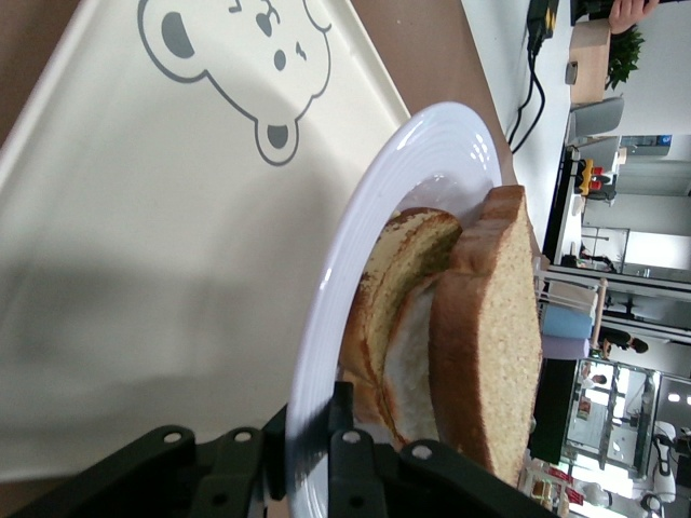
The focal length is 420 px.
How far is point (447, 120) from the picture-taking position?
17.1cm

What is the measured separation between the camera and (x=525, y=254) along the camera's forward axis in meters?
0.211

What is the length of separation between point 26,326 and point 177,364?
0.215 ft

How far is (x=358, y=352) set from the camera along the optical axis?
0.571 feet

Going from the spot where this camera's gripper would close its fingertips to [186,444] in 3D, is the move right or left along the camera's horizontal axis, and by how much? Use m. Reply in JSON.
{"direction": "left", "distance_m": 0.033}

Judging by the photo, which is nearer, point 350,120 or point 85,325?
point 85,325

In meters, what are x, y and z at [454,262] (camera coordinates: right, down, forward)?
(0.044, 0.000, 0.174)

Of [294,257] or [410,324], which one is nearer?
[410,324]

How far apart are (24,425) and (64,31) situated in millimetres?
134

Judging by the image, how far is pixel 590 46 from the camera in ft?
3.860

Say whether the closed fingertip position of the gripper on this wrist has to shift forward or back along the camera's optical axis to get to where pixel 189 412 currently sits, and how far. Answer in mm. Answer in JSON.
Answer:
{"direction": "forward", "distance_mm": 37}

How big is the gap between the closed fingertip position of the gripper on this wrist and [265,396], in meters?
0.092

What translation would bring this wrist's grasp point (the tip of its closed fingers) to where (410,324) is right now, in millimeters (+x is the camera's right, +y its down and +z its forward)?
(37, -36, 15)

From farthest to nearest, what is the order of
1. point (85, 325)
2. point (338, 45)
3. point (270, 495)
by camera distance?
point (338, 45)
point (85, 325)
point (270, 495)

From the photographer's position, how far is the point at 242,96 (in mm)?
203

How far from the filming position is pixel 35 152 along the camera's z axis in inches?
5.27

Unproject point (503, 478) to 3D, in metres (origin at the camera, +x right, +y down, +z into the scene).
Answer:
(0.063, 0.088, 0.170)

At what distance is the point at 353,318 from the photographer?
0.569 ft

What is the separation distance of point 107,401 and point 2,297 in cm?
5.7

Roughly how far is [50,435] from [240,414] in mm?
97

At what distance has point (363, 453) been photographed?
111mm

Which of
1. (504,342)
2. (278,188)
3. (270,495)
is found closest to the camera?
(270,495)

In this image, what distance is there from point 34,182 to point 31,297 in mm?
38

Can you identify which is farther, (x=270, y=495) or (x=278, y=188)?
(x=278, y=188)

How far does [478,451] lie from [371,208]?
98 mm

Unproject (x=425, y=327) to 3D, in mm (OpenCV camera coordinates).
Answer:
(32, 27, 175)

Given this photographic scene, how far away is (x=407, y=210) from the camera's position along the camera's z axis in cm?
20.5
